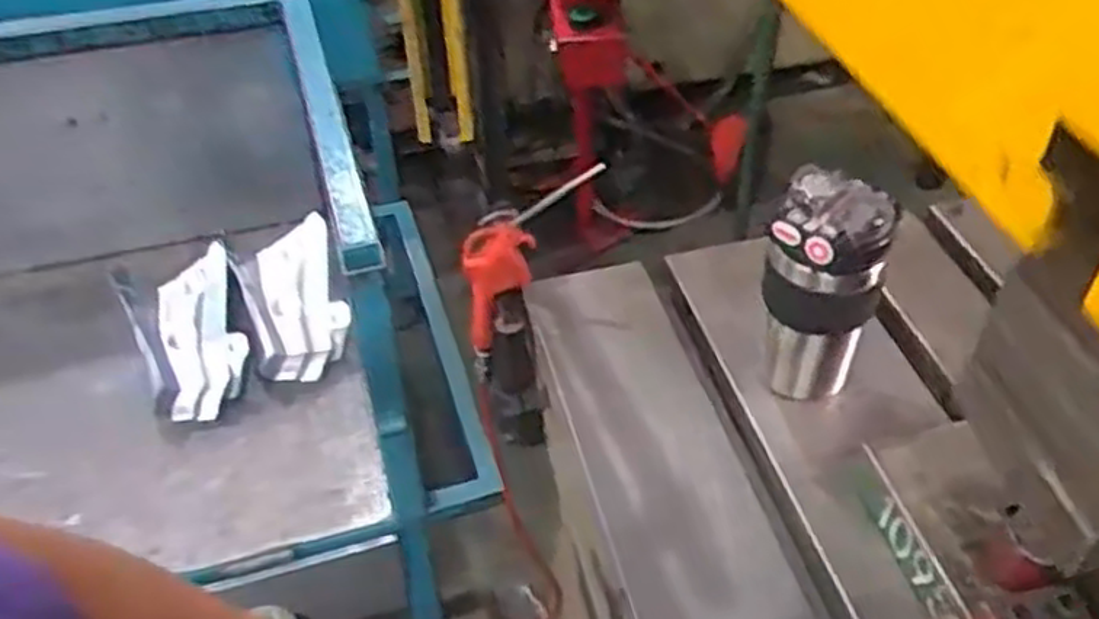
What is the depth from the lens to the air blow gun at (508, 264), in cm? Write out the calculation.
Edge pixels: (600, 162), (477, 357)
True span across the view ≈ 20.9 cm
Span in pixels = √((600 - 477)² + (357 - 162)²) = 231 px
Focal length ≈ 940 px
Distance = focal length · true span / span in pixels = 940 · 20.9 / 231 = 85.0 cm
